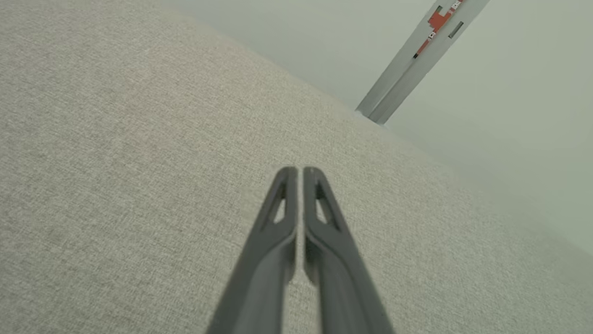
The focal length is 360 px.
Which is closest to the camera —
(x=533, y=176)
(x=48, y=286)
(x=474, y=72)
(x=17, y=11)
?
(x=48, y=286)

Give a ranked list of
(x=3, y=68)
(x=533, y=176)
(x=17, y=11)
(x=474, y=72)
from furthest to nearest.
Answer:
(x=533, y=176) → (x=474, y=72) → (x=17, y=11) → (x=3, y=68)

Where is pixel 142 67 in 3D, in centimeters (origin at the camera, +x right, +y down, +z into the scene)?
(-13.3, -8.7, 30.1)

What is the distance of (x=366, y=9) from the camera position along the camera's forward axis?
26.40 inches

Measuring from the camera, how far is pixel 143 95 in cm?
27.4

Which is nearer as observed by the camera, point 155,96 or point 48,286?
point 48,286

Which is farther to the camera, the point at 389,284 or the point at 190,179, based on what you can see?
the point at 389,284

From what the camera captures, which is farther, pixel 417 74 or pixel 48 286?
pixel 417 74

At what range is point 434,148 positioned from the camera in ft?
2.714

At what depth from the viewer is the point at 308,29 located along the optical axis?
2.314ft

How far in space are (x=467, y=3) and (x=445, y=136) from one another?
0.282 metres

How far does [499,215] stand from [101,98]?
0.462 m

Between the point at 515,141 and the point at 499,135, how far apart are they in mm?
43

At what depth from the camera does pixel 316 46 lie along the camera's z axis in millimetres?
725

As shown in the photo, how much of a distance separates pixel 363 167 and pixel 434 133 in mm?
519

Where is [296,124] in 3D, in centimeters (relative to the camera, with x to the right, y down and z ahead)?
(0.0, -4.2, 34.9)

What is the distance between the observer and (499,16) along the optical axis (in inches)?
25.41

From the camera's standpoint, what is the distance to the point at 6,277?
156mm

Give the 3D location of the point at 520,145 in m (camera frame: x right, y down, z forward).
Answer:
(0.500, -0.047, 0.790)

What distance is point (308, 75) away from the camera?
761 mm

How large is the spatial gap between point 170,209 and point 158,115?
8.8cm

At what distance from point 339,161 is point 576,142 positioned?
2.334ft

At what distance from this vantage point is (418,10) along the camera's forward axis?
659mm
